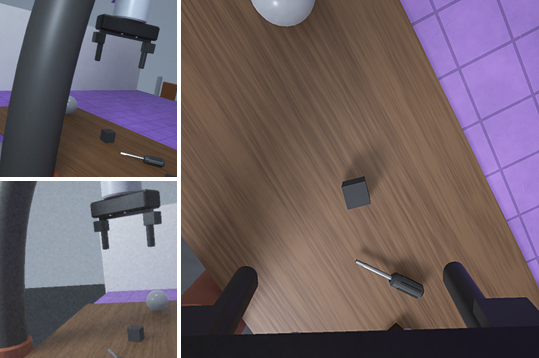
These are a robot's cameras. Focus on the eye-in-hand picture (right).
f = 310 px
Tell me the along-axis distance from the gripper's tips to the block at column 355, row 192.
Approx. 154 mm.
